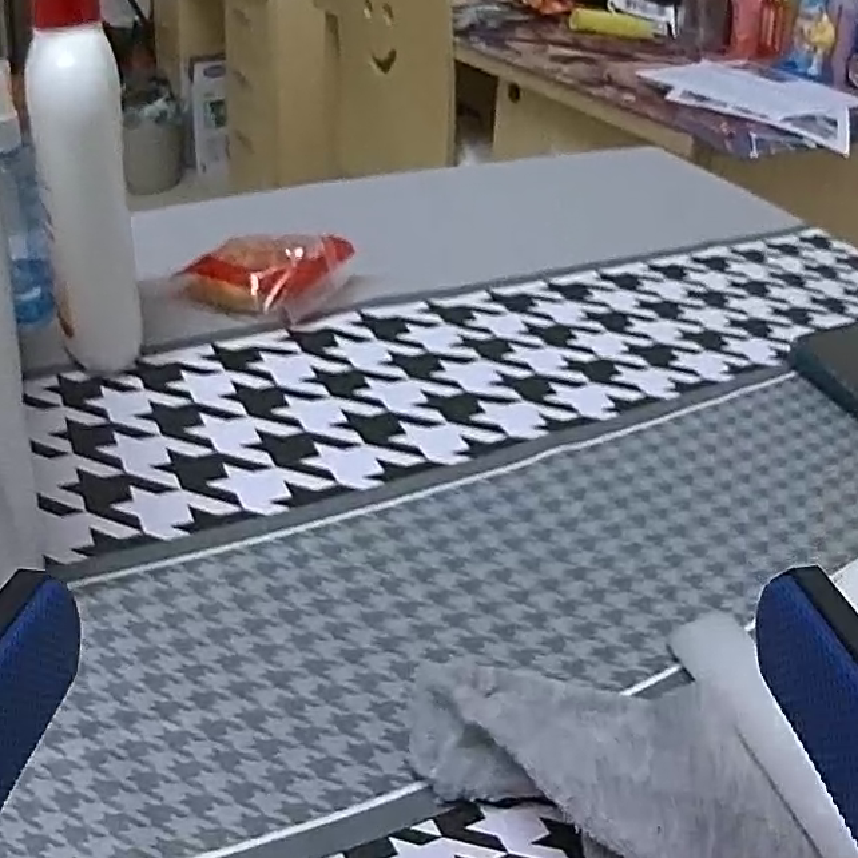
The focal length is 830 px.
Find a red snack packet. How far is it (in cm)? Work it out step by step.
Pixel: (257, 275)
Opposite edges: (183, 277), (341, 274)
Size in pixels = sqrt((341 - 183)^2 + (277 - 274)^2) = 158 px
Actual size: about 7.7 cm
Depth = focal length * actual size / size in pixels = 830 * 7.7 / 158 = 40.4 cm
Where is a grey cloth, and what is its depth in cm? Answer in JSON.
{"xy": [687, 830], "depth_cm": 15.3}
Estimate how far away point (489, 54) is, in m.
0.976
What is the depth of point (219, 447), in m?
0.305
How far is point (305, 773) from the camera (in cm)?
19.1
